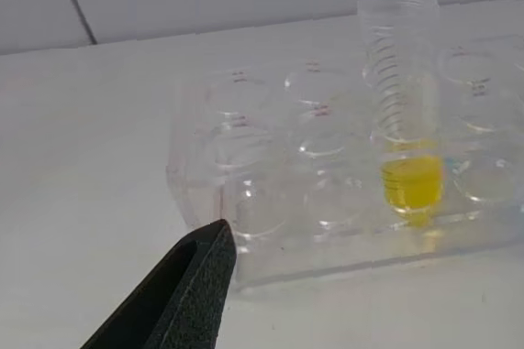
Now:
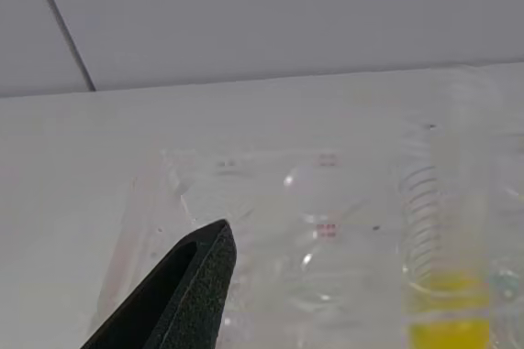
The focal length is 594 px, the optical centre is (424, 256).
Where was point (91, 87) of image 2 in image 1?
[93, 41]
